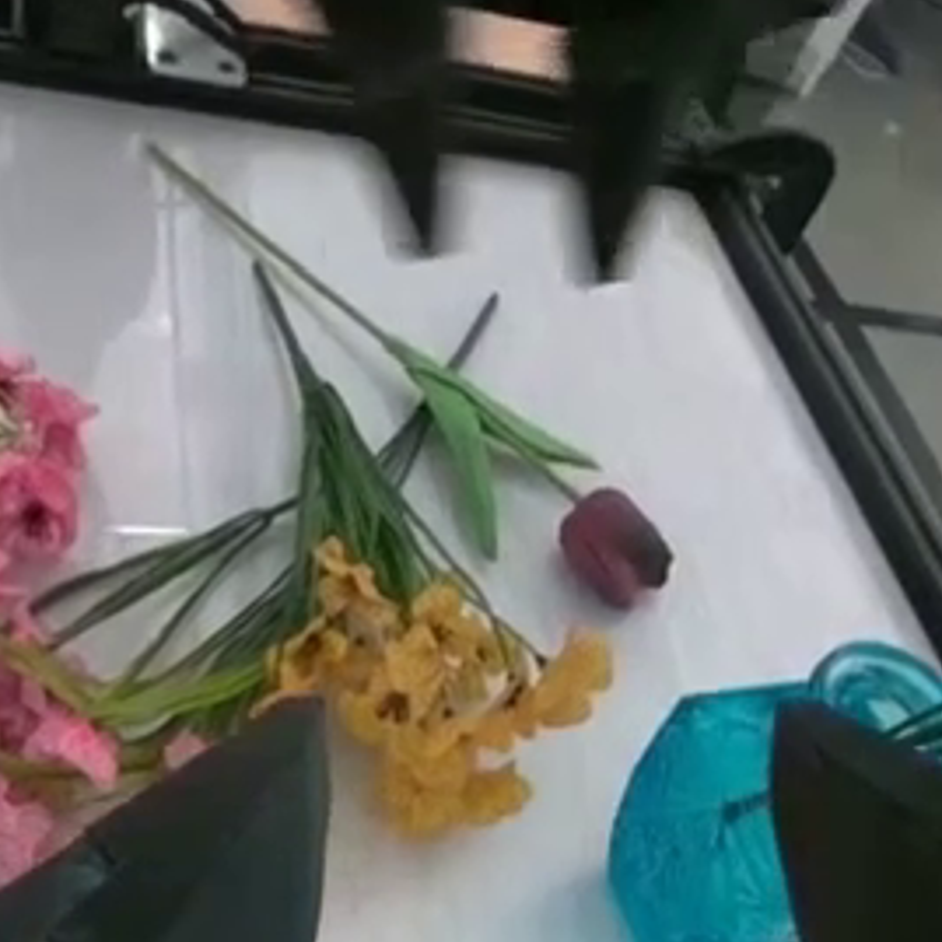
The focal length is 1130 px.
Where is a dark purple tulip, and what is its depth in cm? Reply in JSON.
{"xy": [614, 541], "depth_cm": 43.6}
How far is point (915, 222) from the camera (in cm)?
274.9
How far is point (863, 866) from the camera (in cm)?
8.5
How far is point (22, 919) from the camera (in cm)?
6.2
